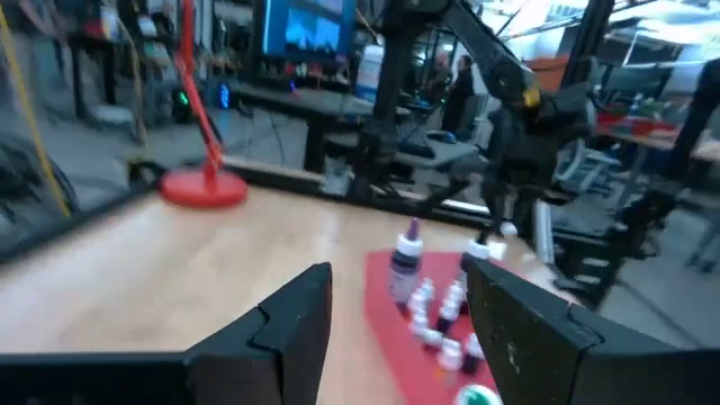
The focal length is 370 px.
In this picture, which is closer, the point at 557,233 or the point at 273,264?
the point at 273,264

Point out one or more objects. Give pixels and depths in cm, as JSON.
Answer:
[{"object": "tray", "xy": [388, 327], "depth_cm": 37.0}, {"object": "purple-topped bottle", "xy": [405, 261], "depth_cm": 41.7}]

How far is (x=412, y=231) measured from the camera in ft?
1.388

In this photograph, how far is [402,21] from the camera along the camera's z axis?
64.4cm

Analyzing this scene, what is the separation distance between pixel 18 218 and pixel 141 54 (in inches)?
99.53

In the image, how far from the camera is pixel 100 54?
11.249ft

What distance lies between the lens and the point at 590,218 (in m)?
3.141

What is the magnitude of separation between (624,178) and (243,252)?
153.04 inches

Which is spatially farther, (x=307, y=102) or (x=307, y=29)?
(x=307, y=29)

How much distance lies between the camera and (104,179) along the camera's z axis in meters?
2.433

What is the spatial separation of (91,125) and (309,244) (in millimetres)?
3921

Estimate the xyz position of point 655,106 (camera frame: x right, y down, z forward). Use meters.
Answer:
(2.646, -0.903, 3.261)

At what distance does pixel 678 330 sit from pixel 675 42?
2.656 m

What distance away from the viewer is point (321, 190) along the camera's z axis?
2.549 feet

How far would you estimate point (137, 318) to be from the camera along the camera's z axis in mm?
363

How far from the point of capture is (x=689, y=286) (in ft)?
8.927

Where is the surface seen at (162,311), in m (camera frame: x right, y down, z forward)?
(-0.211, 0.111, 0.381)

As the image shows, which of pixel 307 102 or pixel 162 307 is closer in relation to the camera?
pixel 162 307
